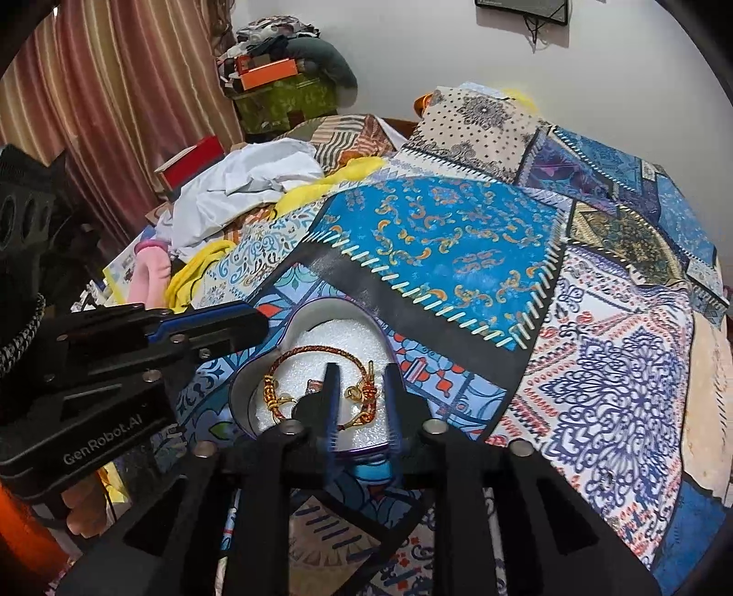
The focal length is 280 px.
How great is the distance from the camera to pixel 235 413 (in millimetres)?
144

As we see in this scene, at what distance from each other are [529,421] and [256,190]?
2.259ft

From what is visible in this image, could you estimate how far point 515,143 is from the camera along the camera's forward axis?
40.7cm

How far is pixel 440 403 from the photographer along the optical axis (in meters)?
0.164

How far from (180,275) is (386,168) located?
1.454ft

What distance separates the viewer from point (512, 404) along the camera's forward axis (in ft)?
0.483

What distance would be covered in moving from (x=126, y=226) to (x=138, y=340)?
5.536ft

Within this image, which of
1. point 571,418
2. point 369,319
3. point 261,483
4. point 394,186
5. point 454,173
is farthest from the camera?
point 454,173

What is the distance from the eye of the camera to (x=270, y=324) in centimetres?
21.2

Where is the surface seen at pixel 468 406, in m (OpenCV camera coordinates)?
(0.070, 0.064, 0.159)

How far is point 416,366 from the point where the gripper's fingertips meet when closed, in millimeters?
65

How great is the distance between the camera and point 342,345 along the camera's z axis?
17.7 cm

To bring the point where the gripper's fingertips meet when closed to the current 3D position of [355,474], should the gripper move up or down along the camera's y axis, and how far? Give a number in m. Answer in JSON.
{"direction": "down", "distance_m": 0.062}

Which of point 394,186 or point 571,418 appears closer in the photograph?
point 571,418

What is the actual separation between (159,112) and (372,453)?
184.7cm

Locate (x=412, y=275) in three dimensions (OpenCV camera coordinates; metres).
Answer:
(0.045, -0.023, 0.227)

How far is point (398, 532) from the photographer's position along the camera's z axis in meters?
0.092

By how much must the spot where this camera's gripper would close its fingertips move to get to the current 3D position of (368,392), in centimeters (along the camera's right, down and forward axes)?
(0.5, 1.2, 2.1)

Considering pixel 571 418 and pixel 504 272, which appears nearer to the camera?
pixel 571 418

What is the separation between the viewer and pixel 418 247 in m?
0.242

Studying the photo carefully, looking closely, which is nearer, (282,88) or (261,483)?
(261,483)

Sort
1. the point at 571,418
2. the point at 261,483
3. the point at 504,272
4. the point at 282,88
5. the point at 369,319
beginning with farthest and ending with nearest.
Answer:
the point at 282,88, the point at 504,272, the point at 369,319, the point at 571,418, the point at 261,483

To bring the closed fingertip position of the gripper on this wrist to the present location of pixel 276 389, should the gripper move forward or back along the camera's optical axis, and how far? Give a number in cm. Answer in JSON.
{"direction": "forward", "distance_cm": 2.7}

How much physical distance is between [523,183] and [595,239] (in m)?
0.199

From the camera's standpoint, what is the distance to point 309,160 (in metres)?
0.775

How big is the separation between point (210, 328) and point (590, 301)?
273 mm

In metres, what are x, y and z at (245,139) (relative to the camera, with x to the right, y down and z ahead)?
(-0.696, -1.027, 1.457)
